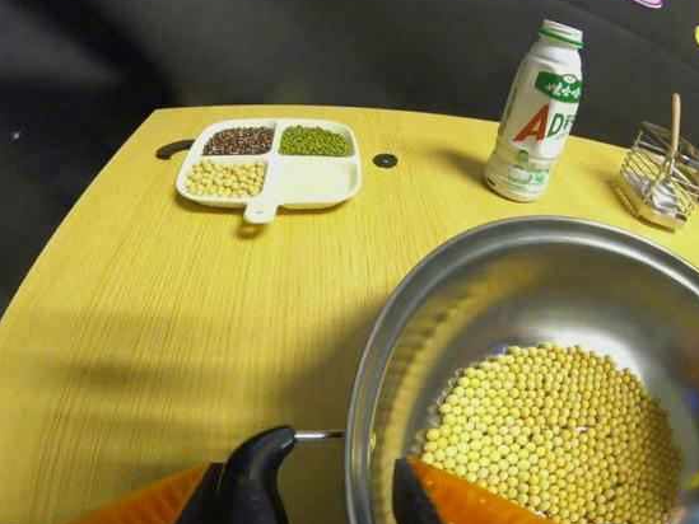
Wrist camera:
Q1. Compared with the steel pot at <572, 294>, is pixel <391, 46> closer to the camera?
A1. no

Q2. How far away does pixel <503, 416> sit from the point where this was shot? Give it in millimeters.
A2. That's 197 millimeters.

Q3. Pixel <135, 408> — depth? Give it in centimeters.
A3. Maybe 18.2 centimeters.

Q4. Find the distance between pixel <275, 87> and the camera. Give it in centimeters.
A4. I'd estimate 52.4 centimeters.

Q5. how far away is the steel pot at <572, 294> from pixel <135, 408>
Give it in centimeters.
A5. Around 26.6 centimeters.

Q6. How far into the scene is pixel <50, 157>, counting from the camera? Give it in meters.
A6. Looks like 0.507 meters.

